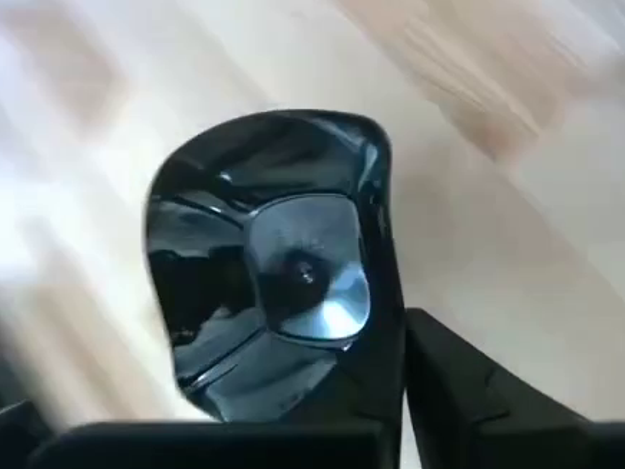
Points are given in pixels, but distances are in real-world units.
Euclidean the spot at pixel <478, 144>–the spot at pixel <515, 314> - 2.0 inches
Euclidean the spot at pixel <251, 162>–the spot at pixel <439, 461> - 3.1 inches
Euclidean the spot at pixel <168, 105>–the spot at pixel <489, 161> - 5.0 inches
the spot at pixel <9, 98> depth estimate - 9.9 inches
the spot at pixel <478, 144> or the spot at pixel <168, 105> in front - the spot at pixel <478, 144>
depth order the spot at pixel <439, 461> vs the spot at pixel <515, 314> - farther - the spot at pixel <515, 314>
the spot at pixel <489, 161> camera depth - 5.0 inches
